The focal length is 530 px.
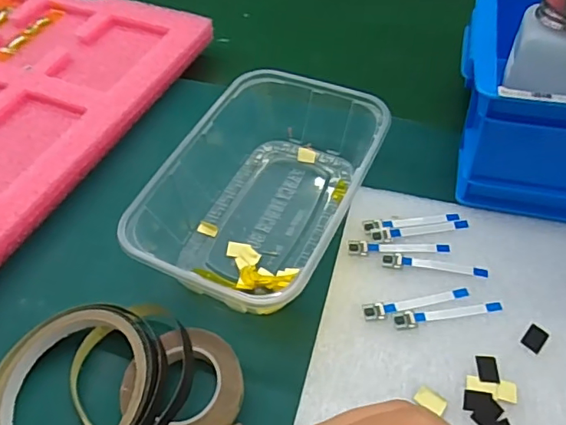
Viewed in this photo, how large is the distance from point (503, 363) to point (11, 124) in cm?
39.2

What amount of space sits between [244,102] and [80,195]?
0.14 meters

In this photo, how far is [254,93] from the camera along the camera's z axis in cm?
36.6

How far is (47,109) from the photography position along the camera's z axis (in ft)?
1.42

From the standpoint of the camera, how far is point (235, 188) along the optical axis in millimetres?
373

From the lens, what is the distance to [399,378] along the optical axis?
0.27 metres

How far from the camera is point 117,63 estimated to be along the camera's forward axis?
18.40 inches

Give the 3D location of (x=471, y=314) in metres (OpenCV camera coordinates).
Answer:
(0.103, 0.056, 0.290)

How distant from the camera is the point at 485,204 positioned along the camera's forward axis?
0.34 m

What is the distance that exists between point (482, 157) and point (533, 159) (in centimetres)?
2.8

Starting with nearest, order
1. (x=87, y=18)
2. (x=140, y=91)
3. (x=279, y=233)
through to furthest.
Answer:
(x=279, y=233) → (x=140, y=91) → (x=87, y=18)

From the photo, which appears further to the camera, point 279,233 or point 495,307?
point 279,233

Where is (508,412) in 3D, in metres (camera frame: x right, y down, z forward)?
(0.109, 0.097, 0.256)

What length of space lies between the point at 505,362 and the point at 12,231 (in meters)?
0.31

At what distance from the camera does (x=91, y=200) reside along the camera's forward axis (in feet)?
1.26

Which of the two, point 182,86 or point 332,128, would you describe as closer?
point 332,128

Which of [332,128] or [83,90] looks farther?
[83,90]

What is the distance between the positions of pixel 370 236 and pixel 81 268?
0.19 meters

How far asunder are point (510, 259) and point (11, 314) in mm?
302

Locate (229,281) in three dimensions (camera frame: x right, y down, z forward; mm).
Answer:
(-32, 42, 320)

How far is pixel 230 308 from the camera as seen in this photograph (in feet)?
1.03

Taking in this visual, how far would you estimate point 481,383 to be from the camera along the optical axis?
0.868 feet

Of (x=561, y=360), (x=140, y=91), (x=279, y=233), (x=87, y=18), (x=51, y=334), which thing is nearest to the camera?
(x=561, y=360)
